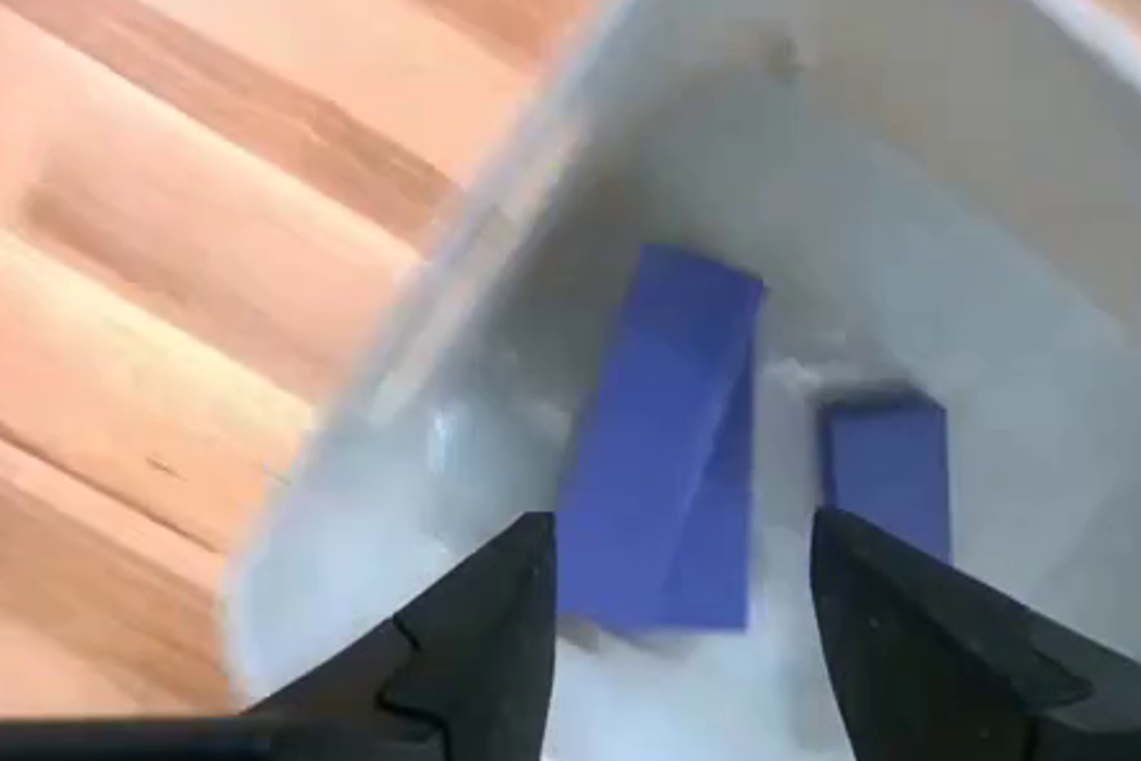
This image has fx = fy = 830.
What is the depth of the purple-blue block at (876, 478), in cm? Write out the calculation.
Real span ≈ 2.6 cm
Edge pixels: (825, 480), (946, 476)
Span in pixels = √((946 − 825)² + (480 − 476)²) = 121 px
Distance from the camera = focal length × real span ÷ span in pixels = 830 × 2.6 ÷ 121 = 17.8 cm
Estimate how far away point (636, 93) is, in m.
0.177
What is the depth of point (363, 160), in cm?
18.3
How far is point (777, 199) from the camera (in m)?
0.182
